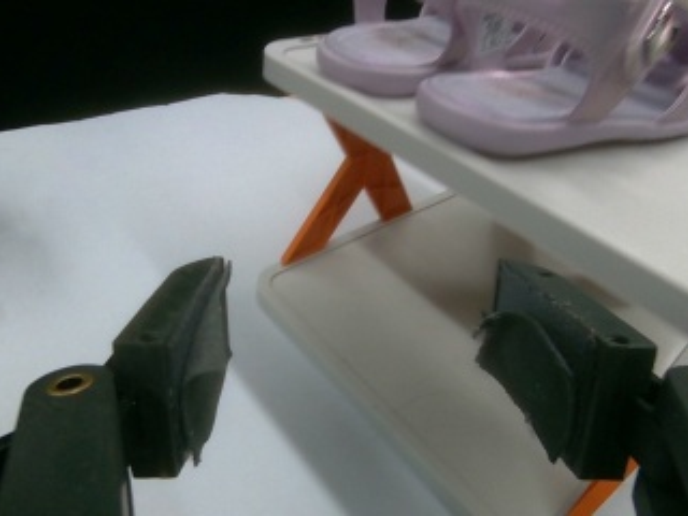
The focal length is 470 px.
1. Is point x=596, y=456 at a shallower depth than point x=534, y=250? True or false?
true
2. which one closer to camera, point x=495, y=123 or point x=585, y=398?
point x=585, y=398
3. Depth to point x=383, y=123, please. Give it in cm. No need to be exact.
19 cm
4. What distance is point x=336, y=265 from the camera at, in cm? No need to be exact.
36 cm
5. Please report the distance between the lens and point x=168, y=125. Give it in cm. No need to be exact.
51 cm
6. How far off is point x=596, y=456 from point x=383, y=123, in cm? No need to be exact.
14 cm
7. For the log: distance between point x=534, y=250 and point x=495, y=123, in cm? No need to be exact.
29 cm
